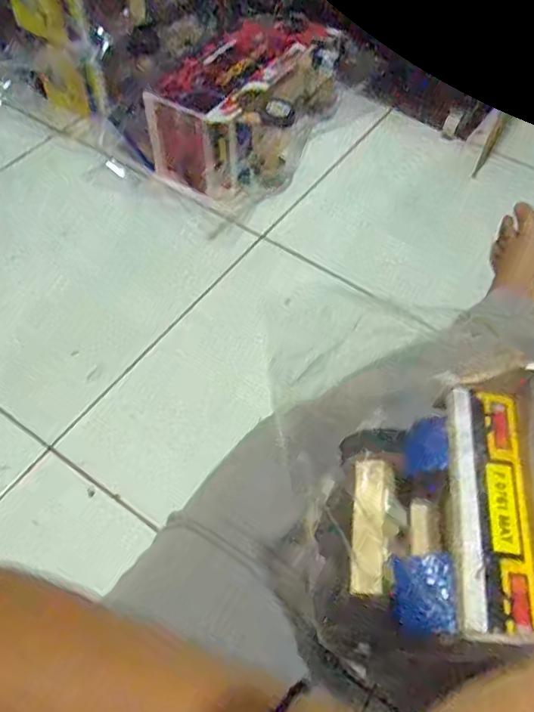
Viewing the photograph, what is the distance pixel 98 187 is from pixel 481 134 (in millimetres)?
614

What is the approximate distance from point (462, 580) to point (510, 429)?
84 millimetres

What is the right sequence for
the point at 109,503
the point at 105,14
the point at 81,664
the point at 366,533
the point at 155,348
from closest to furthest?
the point at 81,664, the point at 366,533, the point at 109,503, the point at 155,348, the point at 105,14

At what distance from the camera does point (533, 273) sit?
2.295 feet

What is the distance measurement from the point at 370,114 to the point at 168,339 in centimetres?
57.0

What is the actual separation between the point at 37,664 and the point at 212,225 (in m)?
0.642

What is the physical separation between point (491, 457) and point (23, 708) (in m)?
0.235

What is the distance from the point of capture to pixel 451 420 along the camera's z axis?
29.5cm

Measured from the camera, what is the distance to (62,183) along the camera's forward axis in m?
0.805

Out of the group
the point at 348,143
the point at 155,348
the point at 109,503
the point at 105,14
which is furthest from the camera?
the point at 348,143

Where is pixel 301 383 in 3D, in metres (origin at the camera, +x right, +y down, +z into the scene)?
(0.041, 0.033, 0.670)

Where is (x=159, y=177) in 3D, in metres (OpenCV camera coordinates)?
(-0.162, -0.270, 0.838)

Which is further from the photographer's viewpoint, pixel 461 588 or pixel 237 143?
pixel 237 143

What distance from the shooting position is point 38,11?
80.7 cm

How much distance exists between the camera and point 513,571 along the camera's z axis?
255 millimetres

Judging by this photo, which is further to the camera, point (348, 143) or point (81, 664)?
point (348, 143)

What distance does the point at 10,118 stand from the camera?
0.948 meters

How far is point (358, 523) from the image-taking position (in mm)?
314

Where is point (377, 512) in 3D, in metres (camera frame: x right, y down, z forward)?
(0.063, 0.088, 0.314)

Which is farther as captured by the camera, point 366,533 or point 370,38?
point 370,38

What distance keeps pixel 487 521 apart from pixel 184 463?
41.0cm

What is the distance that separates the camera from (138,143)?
82.5 centimetres

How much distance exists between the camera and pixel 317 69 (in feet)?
2.791
